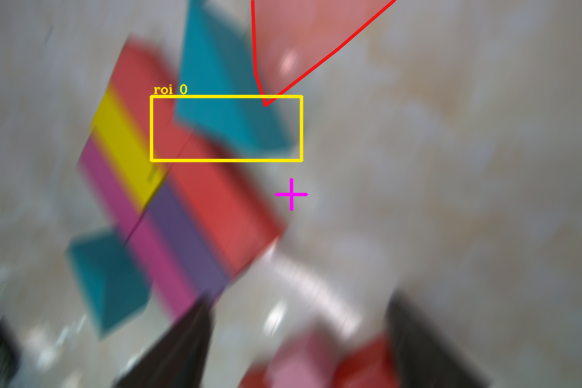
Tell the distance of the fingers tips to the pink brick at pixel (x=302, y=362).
About 2.4 centimeters.
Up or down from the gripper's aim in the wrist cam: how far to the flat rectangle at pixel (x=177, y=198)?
Up 2.9 centimeters.
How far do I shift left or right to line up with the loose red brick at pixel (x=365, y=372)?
Right 2.6 centimeters.
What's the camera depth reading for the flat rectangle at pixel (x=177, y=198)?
About 11.6 centimeters.
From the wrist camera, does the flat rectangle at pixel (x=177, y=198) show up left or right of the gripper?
Left.
